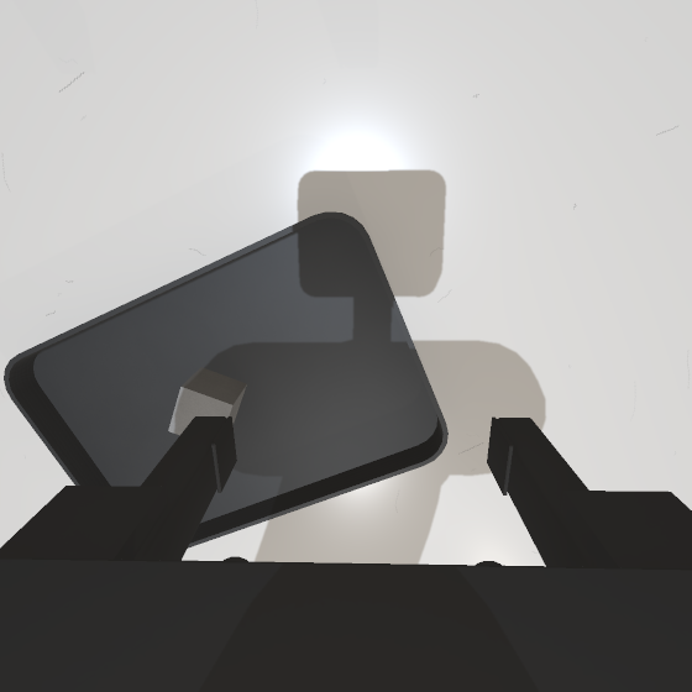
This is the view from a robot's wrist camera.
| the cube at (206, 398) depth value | 17.4 cm |
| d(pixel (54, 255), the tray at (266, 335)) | 10.0 cm |
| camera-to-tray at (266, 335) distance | 18.9 cm |
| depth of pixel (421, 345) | 19.1 cm |
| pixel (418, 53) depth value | 15.5 cm |
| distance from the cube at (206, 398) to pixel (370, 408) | 7.5 cm |
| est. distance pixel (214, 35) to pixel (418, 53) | 7.8 cm |
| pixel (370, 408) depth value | 19.9 cm |
